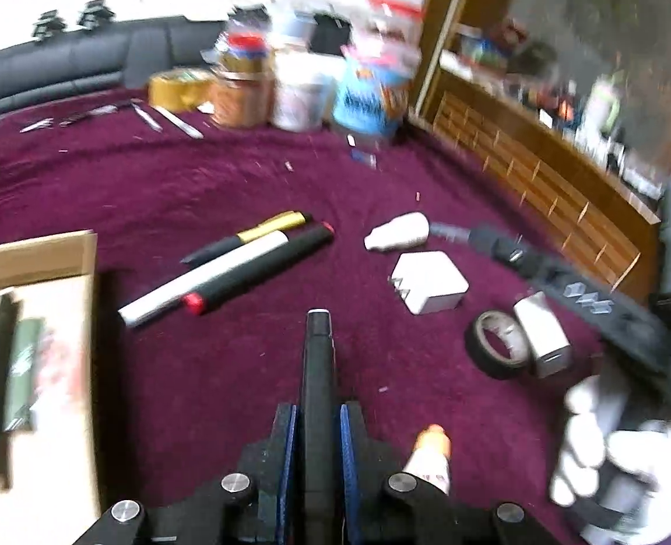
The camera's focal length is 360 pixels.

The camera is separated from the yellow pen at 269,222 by 30.4 cm.
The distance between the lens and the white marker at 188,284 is 22.6 cm.
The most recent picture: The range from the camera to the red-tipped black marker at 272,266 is 26.5 cm.
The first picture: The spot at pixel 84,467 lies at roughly 13.0 cm from the camera.
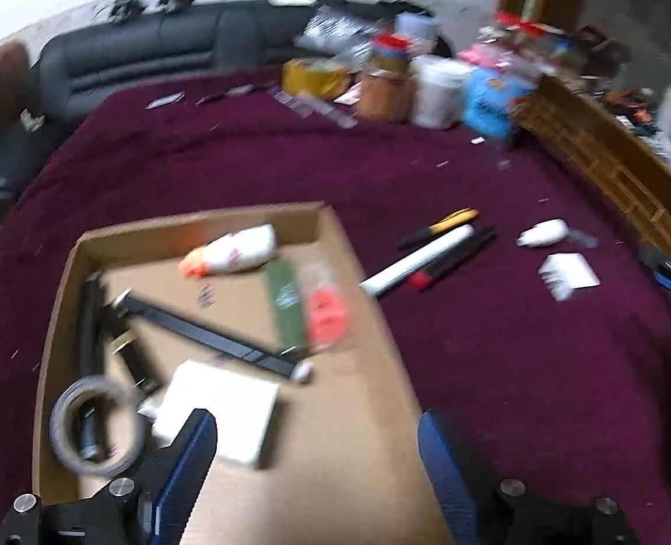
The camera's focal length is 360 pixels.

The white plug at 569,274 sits 30.9 cm from the camera.
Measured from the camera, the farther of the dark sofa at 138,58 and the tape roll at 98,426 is the dark sofa.
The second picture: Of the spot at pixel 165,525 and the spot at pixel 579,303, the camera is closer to the spot at pixel 165,525.
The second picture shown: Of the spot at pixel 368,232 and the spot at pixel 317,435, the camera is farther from the spot at pixel 368,232.
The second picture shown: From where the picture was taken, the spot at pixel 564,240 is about 38.8 cm away.
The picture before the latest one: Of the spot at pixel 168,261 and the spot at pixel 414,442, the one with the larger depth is the spot at pixel 168,261.
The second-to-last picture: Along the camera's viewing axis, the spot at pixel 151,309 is 20.5 cm out.
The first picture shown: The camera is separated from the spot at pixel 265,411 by 18.8 cm.
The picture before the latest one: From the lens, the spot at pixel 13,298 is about 17.7 cm away.
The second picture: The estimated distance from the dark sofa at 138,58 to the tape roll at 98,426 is 144.5 cm.
